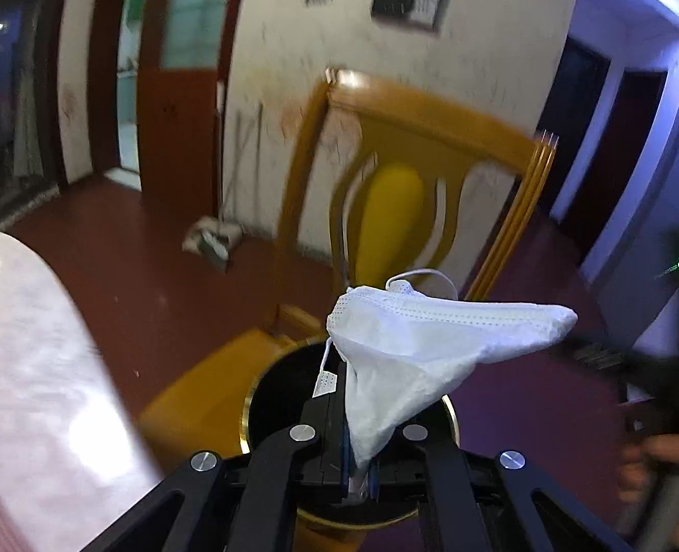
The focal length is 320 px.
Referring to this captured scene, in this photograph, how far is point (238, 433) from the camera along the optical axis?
1.687ft

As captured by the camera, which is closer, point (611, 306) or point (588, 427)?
point (588, 427)

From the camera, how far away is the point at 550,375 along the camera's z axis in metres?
1.28

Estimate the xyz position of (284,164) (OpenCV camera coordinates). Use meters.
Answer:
(-0.261, -0.529, 1.414)

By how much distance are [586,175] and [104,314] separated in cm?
408.2

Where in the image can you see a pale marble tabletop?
[13, 363]

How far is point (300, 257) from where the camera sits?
165.6cm

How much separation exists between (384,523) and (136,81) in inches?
92.23

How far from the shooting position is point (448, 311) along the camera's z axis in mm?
96

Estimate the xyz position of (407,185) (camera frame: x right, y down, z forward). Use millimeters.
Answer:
(105, -143, 473)

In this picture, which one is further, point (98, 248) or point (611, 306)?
point (611, 306)

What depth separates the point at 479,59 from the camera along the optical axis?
0.86 metres

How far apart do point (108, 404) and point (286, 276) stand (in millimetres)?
507

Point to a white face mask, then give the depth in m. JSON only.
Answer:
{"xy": [422, 338], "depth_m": 0.088}

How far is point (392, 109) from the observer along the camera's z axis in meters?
0.44

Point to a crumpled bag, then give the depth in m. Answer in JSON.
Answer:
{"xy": [212, 240], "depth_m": 1.511}

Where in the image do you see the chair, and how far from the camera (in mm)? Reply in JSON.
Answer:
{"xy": [406, 189], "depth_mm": 476}

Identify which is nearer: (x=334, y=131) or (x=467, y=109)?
(x=467, y=109)

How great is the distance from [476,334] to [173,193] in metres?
2.11

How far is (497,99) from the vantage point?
91.9 cm

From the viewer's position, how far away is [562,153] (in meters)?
2.59
